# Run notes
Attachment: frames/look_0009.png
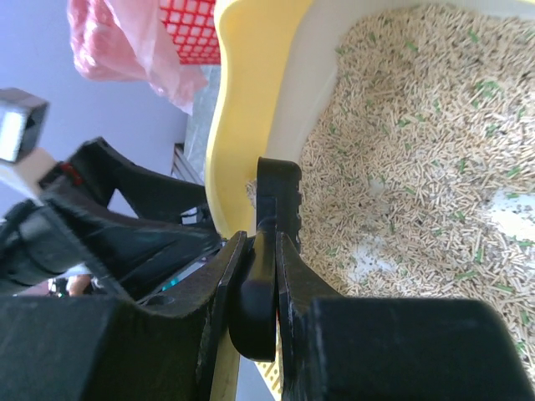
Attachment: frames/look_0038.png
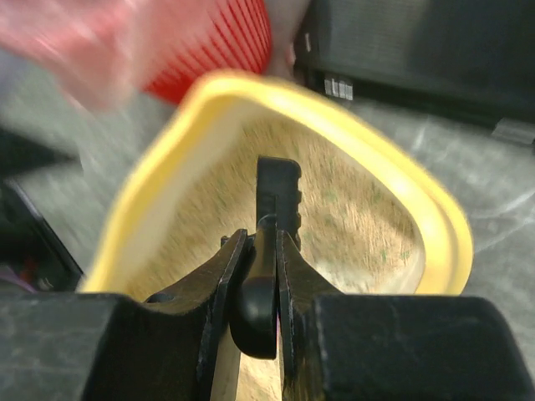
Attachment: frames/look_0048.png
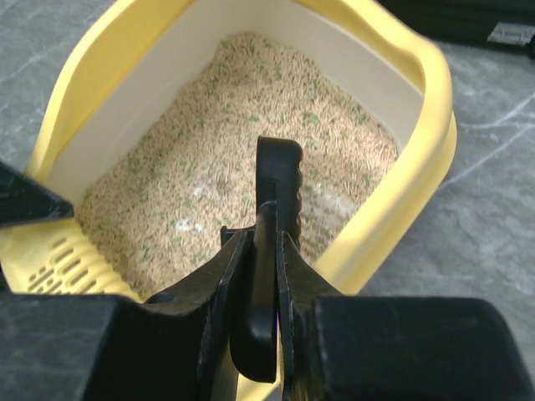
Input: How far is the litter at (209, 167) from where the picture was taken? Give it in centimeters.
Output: 36 centimetres.
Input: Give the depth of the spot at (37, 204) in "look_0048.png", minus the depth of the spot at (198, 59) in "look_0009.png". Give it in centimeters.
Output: -5 centimetres.
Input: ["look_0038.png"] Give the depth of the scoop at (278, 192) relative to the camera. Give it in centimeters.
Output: 19 centimetres.
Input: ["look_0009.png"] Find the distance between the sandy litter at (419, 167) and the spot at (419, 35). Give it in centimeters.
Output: 10 centimetres.
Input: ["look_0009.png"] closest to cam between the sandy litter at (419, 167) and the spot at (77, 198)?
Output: The spot at (77, 198).
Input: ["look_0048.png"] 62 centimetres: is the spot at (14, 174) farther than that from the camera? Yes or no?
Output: No.
